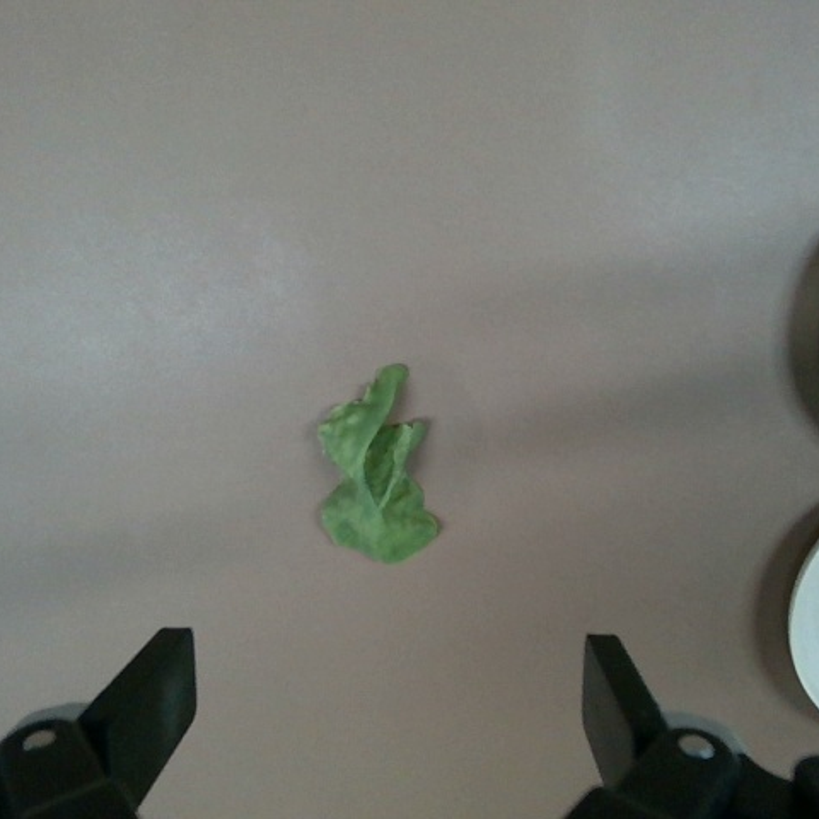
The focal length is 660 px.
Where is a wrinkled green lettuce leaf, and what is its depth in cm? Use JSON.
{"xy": [376, 516], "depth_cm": 40.1}
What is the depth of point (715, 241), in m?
0.418
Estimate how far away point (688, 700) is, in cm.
47.5
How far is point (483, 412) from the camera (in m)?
0.432
